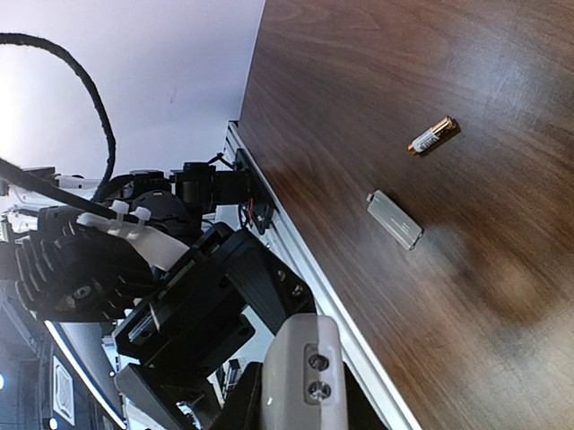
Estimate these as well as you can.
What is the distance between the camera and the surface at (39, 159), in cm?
approximately 53.0 cm

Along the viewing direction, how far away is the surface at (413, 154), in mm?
approximately 222 mm

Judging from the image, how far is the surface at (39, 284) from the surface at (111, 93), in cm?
approximately 59.7 cm

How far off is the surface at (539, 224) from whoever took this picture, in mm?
approximately 138 mm

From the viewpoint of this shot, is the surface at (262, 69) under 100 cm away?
yes

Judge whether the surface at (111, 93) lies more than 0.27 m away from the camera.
yes

